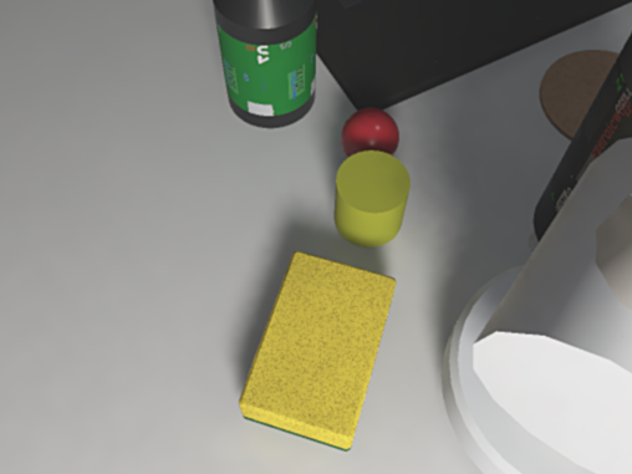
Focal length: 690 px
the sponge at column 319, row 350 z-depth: 0.390 meters.
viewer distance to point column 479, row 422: 0.365 meters.
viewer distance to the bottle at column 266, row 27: 0.412 meters.
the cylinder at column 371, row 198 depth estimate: 0.419 meters.
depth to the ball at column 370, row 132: 0.451 meters.
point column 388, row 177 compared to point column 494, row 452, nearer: Point column 494, row 452.
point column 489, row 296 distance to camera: 0.399 meters.
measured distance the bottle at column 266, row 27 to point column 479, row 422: 0.254 meters.
